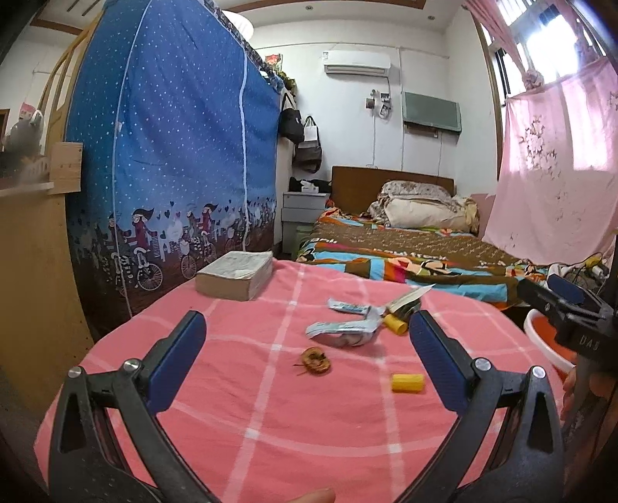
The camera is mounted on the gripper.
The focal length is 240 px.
Locate a thick book and estimate the distance from the camera (cm).

x=236, y=274, 33.2 cm

Next: the blue fabric wardrobe at x=174, y=174 or the spot at pixel x=211, y=276, which is closer to the camera?

the spot at pixel x=211, y=276

From the camera's point of view, which is nearer: the spot at pixel x=353, y=132 or the pink checked tablecloth at x=270, y=418?

the pink checked tablecloth at x=270, y=418

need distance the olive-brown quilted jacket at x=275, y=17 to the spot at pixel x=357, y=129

not found

Give the pixel coordinates of a yellow cylinder.

x=408, y=383

